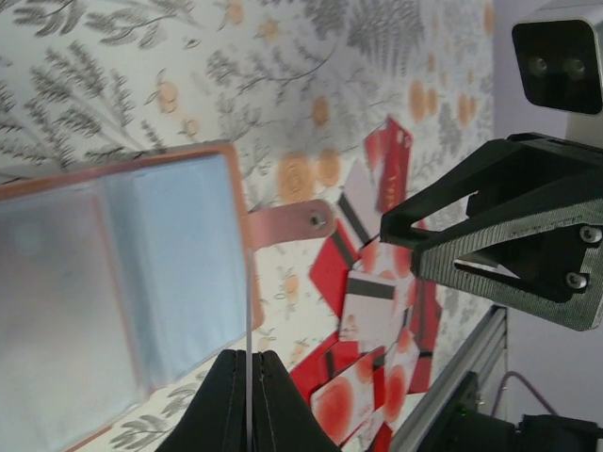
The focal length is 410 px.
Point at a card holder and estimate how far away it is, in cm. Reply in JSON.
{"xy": [50, 289], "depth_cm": 14.3}
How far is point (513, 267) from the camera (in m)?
0.207
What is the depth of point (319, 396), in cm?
29.1
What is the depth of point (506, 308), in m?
0.719
